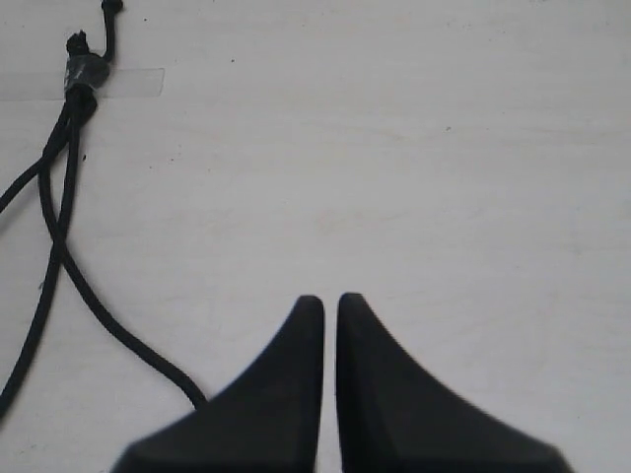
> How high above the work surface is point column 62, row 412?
0 millimeters
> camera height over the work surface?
275 millimeters
